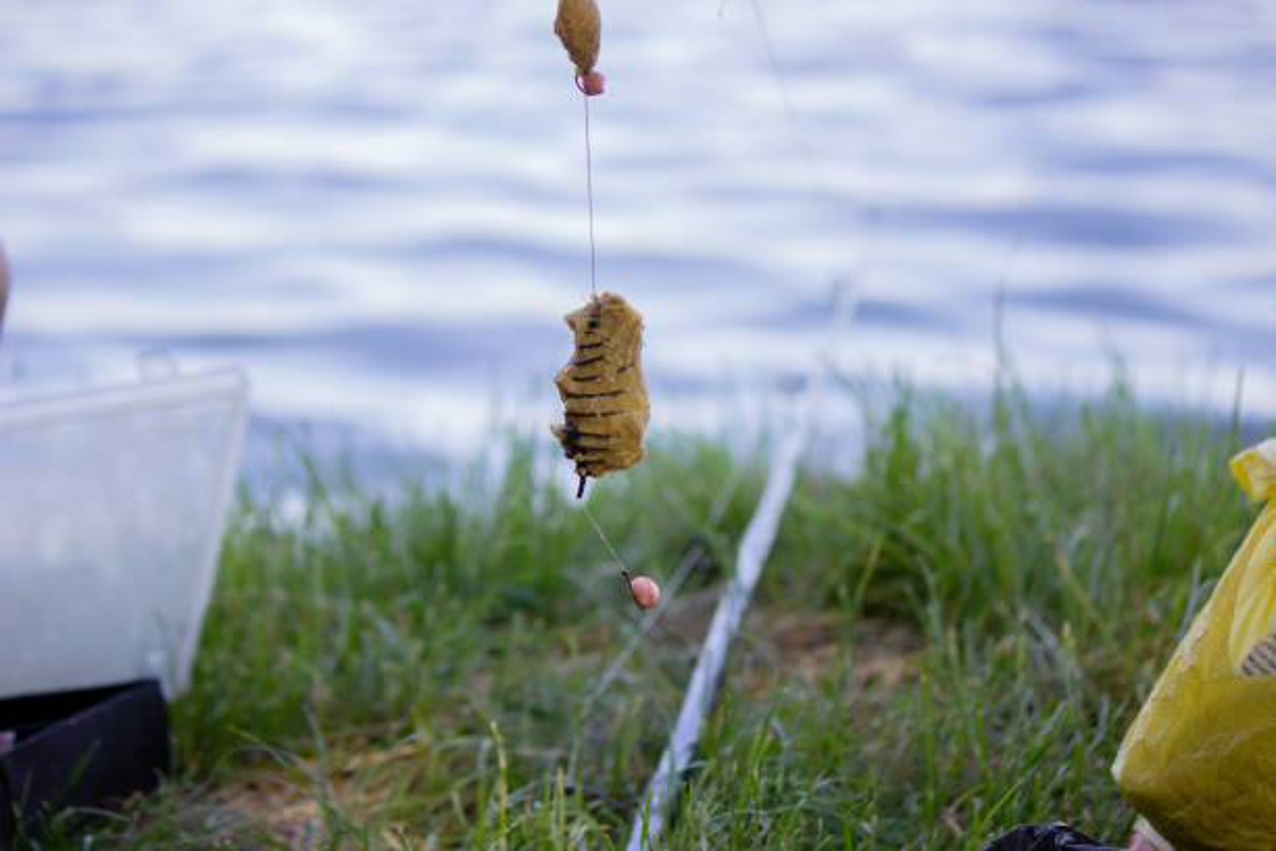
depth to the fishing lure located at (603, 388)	0.52 m
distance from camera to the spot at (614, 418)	0.52 m
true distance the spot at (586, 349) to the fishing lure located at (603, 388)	0.01 m
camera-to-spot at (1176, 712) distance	0.57 m
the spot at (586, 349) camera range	0.52 m
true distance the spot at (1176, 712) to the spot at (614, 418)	0.19 m
